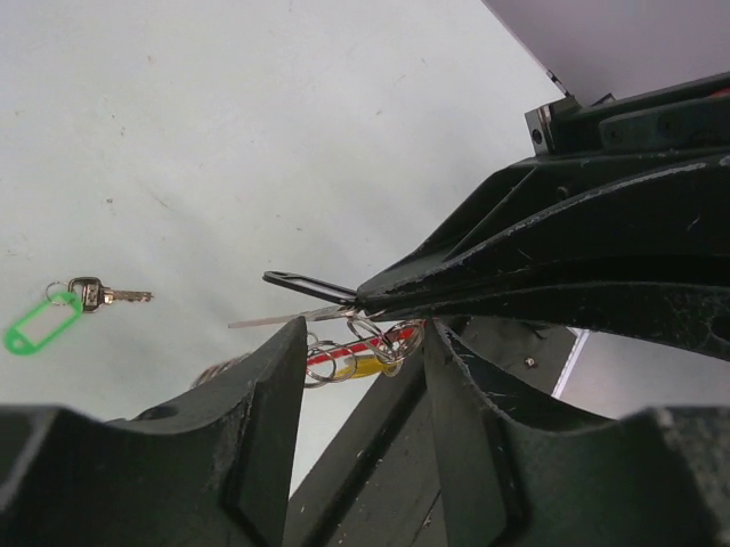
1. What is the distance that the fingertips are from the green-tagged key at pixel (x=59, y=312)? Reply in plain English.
About 253 mm from the green-tagged key at pixel (x=59, y=312).
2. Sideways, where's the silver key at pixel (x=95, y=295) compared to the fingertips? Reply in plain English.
188 mm left, roughly.
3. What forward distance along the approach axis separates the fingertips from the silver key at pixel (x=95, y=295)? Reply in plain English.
104 mm more.
